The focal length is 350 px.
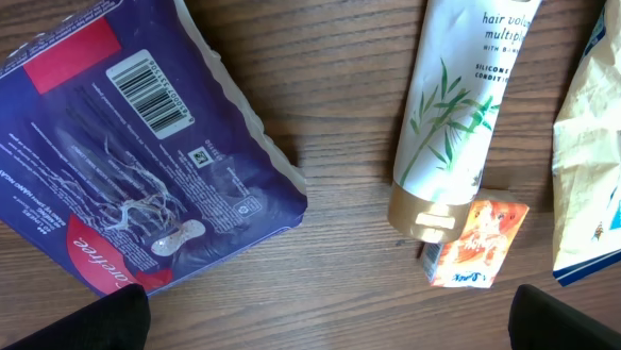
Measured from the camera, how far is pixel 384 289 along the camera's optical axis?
0.29 meters

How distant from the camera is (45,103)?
13.6 centimetres

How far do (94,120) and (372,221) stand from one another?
18.2cm

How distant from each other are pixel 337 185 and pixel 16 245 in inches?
8.62

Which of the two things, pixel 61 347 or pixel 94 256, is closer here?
pixel 61 347

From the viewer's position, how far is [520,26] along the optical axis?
0.485 ft

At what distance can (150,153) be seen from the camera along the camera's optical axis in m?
0.15

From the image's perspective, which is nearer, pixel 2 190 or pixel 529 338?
pixel 529 338

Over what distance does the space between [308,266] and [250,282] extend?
0.05 metres

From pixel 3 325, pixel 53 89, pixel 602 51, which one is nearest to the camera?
pixel 53 89

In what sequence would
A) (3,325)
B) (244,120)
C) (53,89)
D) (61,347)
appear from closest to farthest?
(61,347), (53,89), (244,120), (3,325)

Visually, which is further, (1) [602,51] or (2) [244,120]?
(1) [602,51]

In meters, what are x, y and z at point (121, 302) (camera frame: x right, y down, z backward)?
(-0.045, 0.030, -0.083)

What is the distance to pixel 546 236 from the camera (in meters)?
0.28

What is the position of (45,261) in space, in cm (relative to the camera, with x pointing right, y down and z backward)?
(-18.5, 6.0, -24.3)

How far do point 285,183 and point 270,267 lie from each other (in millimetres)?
112

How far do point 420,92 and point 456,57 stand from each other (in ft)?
0.10

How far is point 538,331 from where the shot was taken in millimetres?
78

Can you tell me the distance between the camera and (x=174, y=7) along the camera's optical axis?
0.14m

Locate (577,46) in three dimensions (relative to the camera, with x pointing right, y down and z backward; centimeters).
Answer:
(16.1, -7.7, -20.1)

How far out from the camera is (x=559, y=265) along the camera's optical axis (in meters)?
0.26

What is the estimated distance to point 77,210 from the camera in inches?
6.29

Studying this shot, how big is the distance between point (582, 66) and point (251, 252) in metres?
0.25
